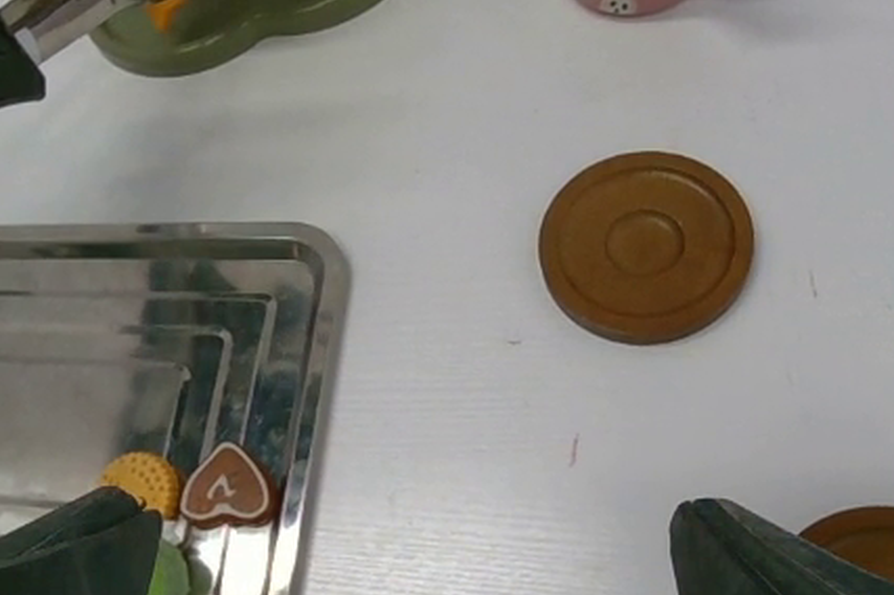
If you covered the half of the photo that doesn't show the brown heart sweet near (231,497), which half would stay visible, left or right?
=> left
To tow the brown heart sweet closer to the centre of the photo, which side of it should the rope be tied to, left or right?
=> right
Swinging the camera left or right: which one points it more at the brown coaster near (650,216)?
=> right
